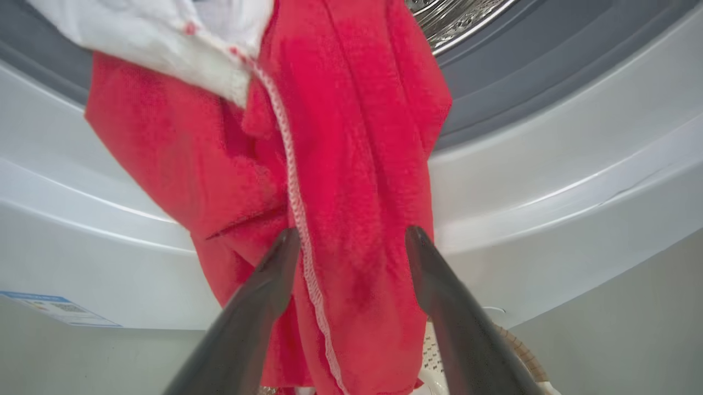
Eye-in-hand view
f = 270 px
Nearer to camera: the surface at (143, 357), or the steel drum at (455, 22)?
The steel drum at (455, 22).
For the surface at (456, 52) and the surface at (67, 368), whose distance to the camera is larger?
The surface at (67, 368).
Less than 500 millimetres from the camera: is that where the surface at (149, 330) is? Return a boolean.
True
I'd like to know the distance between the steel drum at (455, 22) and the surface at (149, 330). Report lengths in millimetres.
~461 millimetres.
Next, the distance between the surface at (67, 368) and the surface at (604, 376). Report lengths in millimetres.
~744 millimetres.
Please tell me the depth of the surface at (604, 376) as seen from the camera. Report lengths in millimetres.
~392 millimetres.
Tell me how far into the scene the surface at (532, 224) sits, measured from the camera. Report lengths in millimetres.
~189 millimetres.
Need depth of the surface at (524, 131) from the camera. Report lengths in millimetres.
~149 millimetres.
